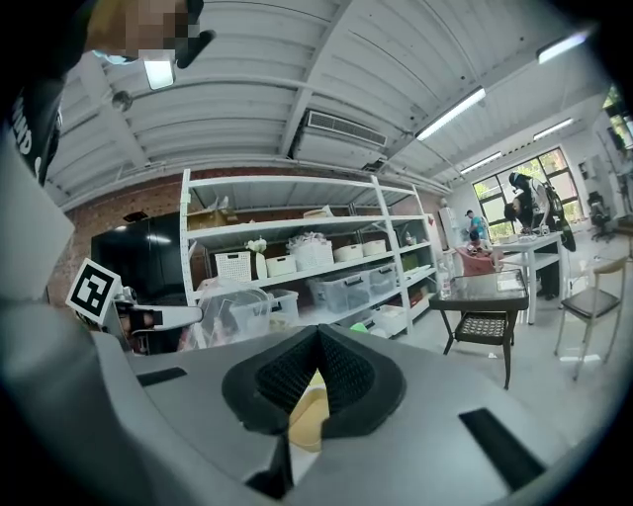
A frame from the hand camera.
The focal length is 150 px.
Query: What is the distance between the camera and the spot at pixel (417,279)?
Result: Approximately 174.3cm.
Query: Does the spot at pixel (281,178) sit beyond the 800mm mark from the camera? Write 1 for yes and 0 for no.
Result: 1
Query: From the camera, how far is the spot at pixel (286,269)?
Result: 117.1cm, roughly.
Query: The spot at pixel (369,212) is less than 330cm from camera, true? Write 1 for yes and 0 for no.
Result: 1
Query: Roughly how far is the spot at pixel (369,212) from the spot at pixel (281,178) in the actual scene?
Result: Somewhere around 167.0cm.
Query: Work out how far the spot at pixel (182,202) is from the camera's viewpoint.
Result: It's about 83.4cm away.
